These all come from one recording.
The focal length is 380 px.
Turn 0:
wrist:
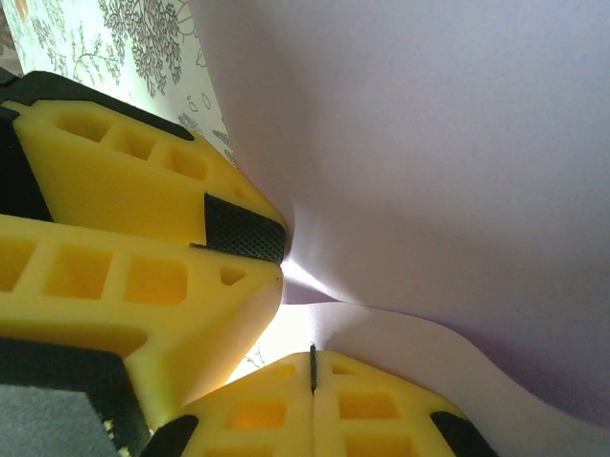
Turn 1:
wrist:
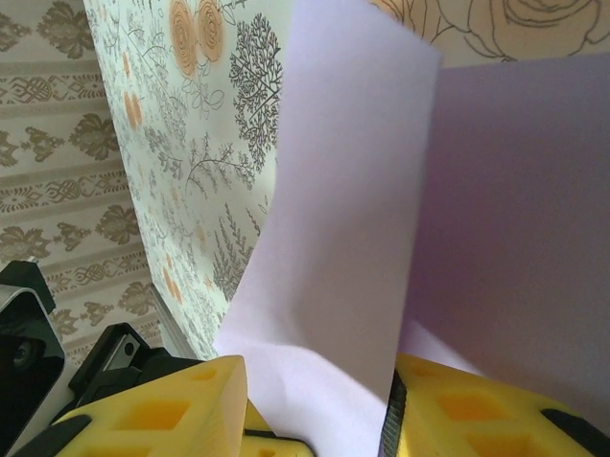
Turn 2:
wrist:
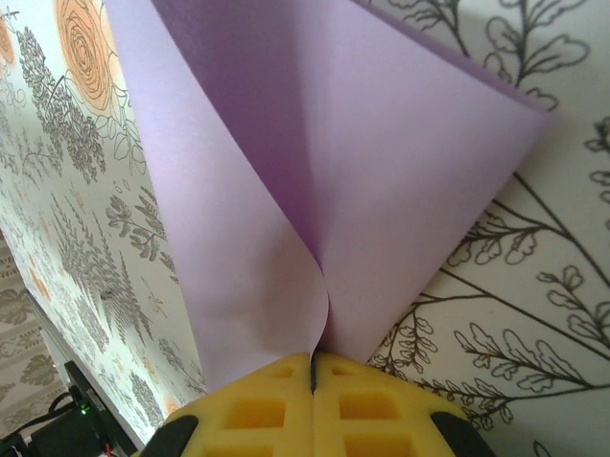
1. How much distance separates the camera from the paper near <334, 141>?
Roughly 6.4 centimetres
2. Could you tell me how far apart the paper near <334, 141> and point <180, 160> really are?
Roughly 4.6 centimetres
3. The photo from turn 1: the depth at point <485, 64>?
Roughly 7.0 centimetres
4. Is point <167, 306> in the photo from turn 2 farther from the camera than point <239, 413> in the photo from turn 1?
Yep
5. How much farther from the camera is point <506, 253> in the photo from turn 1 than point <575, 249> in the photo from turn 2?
3.1 centimetres
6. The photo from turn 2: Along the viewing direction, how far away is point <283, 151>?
Roughly 7.4 centimetres
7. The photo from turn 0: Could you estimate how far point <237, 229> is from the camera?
Roughly 9.3 centimetres
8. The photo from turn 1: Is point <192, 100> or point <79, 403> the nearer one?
Point <79, 403>
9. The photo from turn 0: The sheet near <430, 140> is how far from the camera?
Roughly 5.7 centimetres
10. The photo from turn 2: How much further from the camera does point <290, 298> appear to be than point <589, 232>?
Roughly 4.5 centimetres
